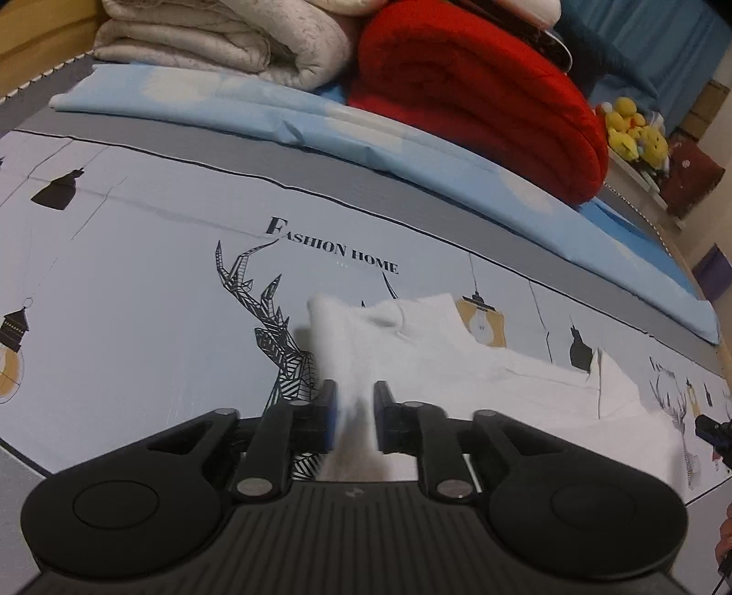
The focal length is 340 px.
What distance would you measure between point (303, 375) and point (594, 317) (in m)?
0.439

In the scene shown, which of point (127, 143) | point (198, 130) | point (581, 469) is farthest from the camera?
point (198, 130)

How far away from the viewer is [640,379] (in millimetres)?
382

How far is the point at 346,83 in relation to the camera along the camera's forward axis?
535 mm

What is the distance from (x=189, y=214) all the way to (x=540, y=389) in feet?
1.191

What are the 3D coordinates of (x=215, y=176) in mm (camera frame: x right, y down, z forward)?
(-151, -138, 320)

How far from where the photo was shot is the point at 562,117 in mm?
466

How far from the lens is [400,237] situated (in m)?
0.358

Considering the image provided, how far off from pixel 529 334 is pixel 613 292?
328 millimetres

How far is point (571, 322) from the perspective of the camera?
1.274ft

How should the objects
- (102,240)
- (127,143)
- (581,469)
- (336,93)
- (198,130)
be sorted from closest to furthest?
(581,469) < (102,240) < (127,143) < (198,130) < (336,93)

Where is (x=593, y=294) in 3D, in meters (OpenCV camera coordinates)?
(0.385, -0.020, 0.460)

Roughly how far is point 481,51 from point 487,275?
378mm

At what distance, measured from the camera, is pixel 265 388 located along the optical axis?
217 mm

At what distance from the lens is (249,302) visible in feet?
0.820

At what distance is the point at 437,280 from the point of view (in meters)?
0.336

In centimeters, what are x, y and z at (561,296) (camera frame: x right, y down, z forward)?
(28.4, -1.5, 41.5)

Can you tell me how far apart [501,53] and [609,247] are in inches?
17.63

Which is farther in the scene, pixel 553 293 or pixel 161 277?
pixel 553 293

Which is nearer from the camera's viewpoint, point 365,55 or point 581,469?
point 581,469

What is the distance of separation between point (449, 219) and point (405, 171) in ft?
0.293

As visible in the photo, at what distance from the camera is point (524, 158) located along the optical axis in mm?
569

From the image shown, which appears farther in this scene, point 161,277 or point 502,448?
point 161,277
